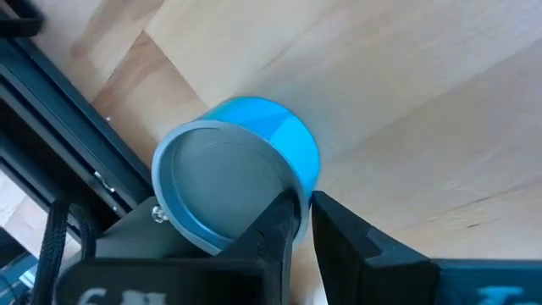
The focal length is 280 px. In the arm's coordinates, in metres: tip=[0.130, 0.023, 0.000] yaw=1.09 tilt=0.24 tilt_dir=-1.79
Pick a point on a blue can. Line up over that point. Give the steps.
Blue can: pixel (246, 165)
Going straight down, the gripper lands at: (307, 172)
Offset right in the image: about -0.023 m
Offset up in the image: about 0.013 m
Image right, in the arm's axes = (cos(yaw), sin(yaw)) = (cos(1.09), sin(1.09)) = (0.462, 0.887)
Image up, in the arm's axes = (-sin(yaw), cos(yaw)) = (-0.887, 0.462)
Move = offset right * image right + offset up * image up = -0.023 * (0.462, 0.887) + 0.013 * (-0.887, 0.462) = (-0.022, -0.014) m
Goal = tip + move = (0.130, 0.023) + (-0.022, -0.014) = (0.108, 0.009) m
Length of the move = sqrt((-0.022)^2 + (-0.014)^2) = 0.026 m
Lined up to begin with (within 0.02 m)? 0.026 >= 0.02, so no
